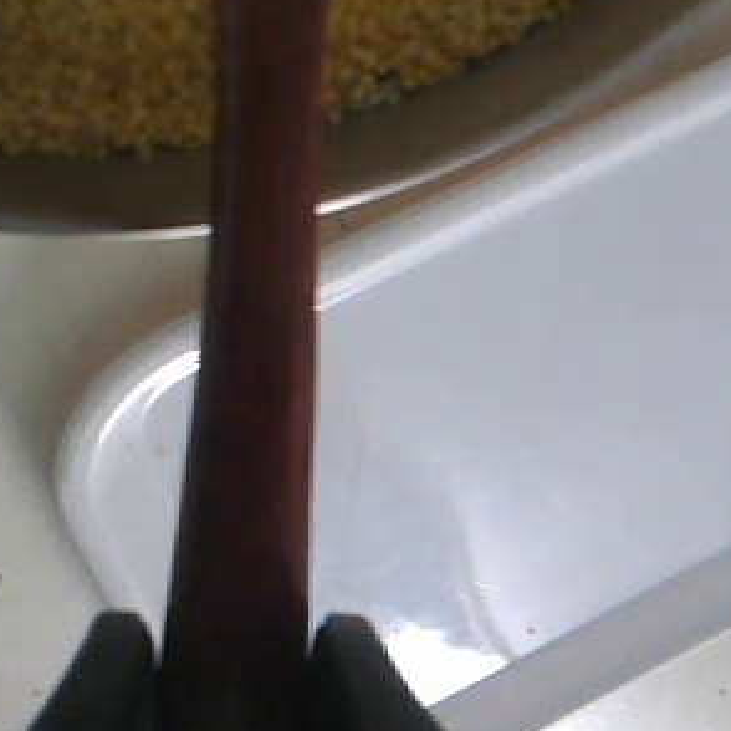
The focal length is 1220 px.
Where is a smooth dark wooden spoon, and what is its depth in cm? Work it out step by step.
Position in the image: (232, 665)
Edge pixels: (198, 385), (315, 392)
Span in pixels = √((315 - 198)² + (392 - 385)²) = 117 px
Physical span ≈ 1.0 cm
Distance = focal length × physical span / span in pixels = 1220 × 1.0 / 117 = 10.4 cm
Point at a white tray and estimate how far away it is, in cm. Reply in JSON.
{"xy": [647, 379], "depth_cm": 28.1}
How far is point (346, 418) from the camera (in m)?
0.248
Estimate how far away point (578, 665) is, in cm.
34.5
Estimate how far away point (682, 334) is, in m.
0.275
